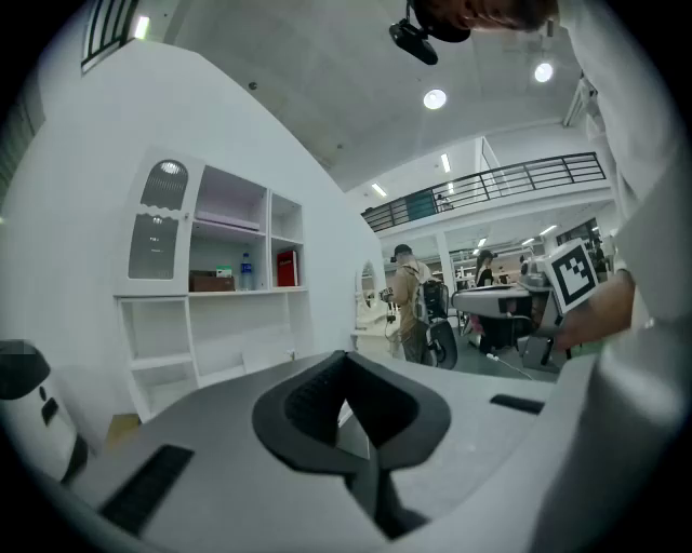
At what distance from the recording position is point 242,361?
0.869m

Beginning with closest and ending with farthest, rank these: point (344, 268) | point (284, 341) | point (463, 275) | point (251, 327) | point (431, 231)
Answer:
1. point (251, 327)
2. point (284, 341)
3. point (344, 268)
4. point (463, 275)
5. point (431, 231)

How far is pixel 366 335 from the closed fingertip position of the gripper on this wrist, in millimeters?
1674

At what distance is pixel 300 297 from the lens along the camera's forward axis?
1.131 meters

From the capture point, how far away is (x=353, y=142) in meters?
4.276

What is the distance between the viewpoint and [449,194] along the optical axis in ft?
12.500

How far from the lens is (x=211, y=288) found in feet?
2.049

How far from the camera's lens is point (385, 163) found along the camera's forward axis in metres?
4.421

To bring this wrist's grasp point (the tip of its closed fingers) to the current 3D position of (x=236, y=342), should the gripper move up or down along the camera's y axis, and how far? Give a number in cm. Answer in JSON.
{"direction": "down", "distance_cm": 38.7}

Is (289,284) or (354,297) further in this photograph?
(354,297)

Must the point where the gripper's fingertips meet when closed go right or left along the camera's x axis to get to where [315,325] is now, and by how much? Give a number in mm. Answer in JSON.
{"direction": "left", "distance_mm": 212}

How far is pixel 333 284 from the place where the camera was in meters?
1.647

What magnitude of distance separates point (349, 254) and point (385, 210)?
3.591m

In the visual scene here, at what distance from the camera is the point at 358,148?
4509mm

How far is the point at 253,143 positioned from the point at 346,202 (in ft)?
4.602

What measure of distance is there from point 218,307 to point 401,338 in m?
1.595

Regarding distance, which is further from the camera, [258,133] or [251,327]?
[258,133]

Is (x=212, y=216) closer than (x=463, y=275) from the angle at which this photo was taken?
Yes

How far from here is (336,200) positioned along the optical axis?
2.016 metres

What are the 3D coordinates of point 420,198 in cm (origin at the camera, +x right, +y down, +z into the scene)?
(219.1, -219.3, 425.4)

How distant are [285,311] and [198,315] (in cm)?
61.3

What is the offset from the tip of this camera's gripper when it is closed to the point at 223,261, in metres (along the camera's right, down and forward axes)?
(-0.739, -0.122, 0.738)

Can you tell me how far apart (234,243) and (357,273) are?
1.455m

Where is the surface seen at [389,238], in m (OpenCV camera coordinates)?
(1.313, -1.029, 4.605)

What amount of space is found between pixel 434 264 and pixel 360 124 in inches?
177.18

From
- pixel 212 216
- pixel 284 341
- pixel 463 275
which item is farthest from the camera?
pixel 463 275

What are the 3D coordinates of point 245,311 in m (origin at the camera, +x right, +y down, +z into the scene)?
(-0.650, 0.254, 0.962)
